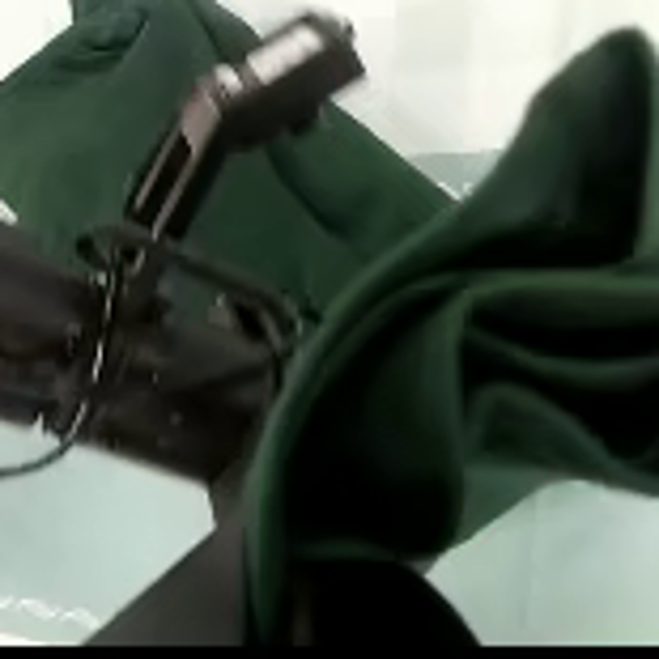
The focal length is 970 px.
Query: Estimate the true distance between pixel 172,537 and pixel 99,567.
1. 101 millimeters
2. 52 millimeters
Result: 2
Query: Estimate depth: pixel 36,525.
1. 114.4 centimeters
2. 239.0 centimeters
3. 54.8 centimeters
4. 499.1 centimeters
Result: 3
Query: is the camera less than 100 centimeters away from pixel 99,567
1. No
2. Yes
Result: 2
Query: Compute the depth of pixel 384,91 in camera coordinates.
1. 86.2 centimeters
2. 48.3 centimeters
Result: 2
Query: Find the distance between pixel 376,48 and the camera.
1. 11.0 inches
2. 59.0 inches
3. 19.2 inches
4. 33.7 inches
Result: 3
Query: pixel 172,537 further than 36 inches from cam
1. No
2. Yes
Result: 1
